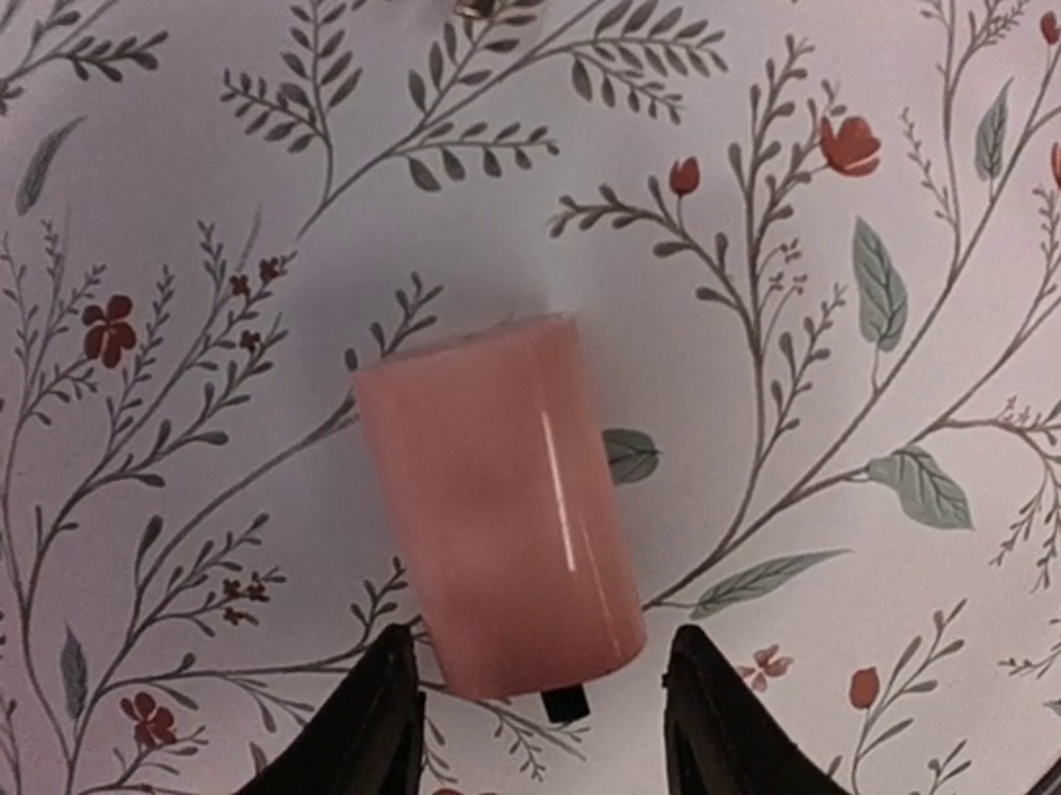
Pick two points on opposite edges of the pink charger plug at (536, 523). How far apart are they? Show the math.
Real span ≈ 2.5 cm
Endpoints: (406, 559), (616, 501)
Span in the image = sqrt((616 - 406)^2 + (559 - 501)^2) = 218 px
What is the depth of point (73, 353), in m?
0.110
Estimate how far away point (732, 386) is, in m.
0.110
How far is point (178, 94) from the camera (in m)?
0.108
